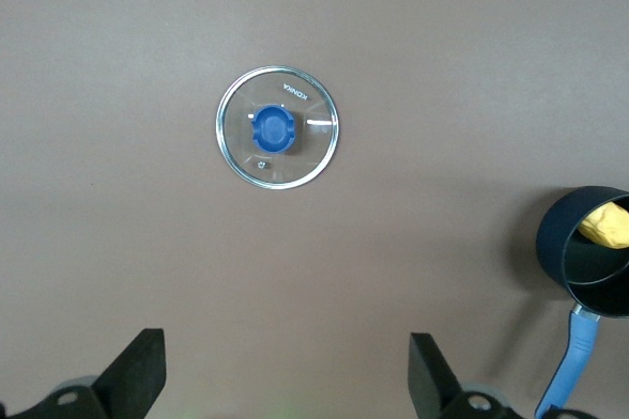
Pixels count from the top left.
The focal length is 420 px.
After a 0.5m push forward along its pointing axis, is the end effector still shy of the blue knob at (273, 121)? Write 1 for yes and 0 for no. 0
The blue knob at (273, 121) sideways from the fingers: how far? Roughly 1.7in to the left for the blue knob at (273, 121).
